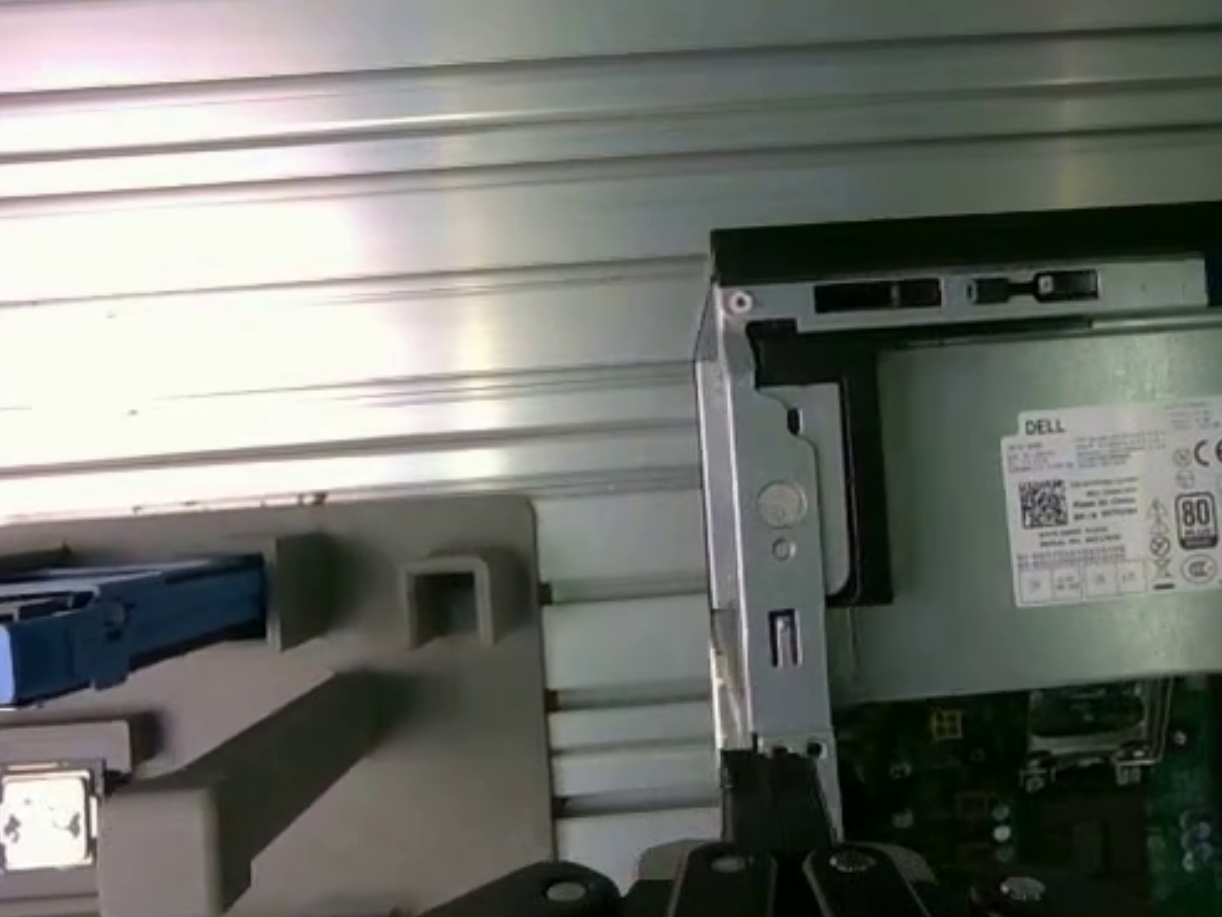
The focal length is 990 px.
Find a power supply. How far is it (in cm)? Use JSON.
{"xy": [1131, 535], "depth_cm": 21.4}
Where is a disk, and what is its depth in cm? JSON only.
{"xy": [125, 610], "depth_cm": 24.0}
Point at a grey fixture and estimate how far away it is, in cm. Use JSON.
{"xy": [363, 736], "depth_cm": 34.6}
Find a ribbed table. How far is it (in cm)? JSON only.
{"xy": [413, 140], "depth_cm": 37.2}
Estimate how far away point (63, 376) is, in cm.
36.4
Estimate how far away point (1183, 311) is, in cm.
21.1
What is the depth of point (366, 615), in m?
0.358
